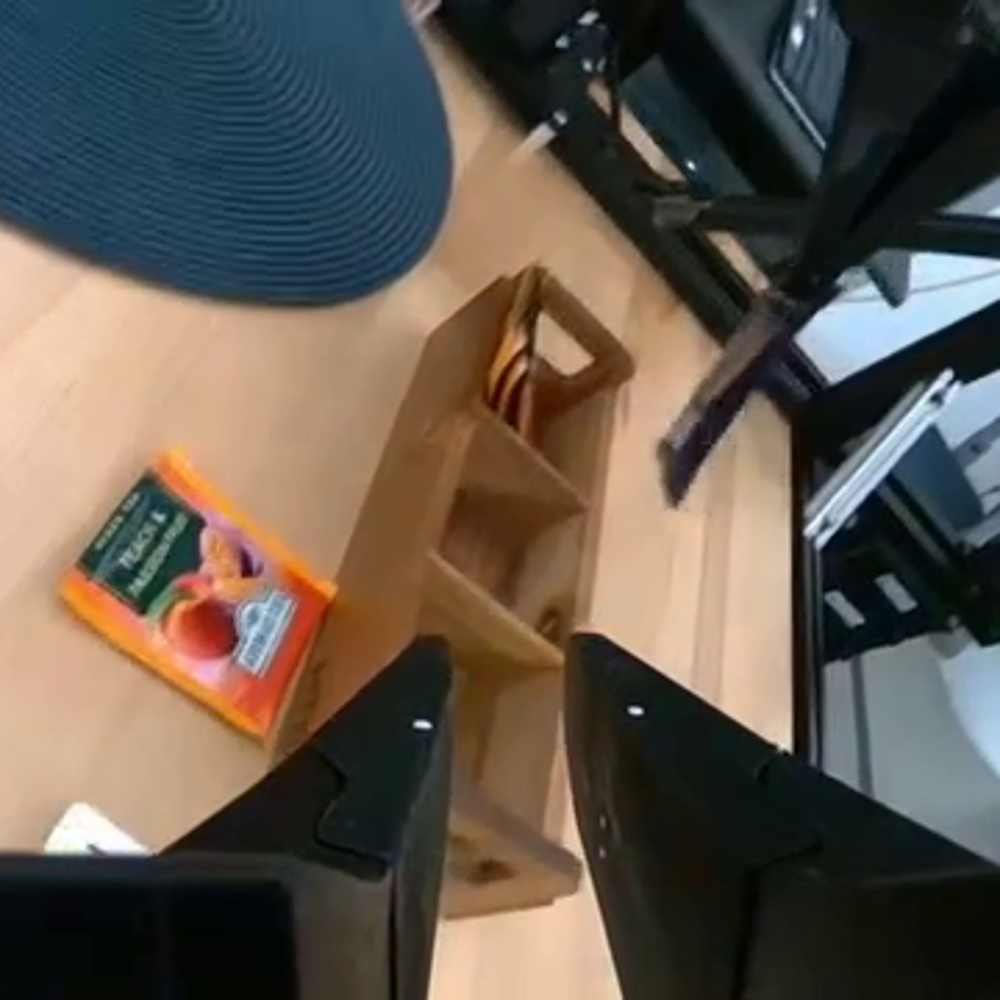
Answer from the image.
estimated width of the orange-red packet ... 7.5 cm
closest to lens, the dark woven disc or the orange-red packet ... the orange-red packet
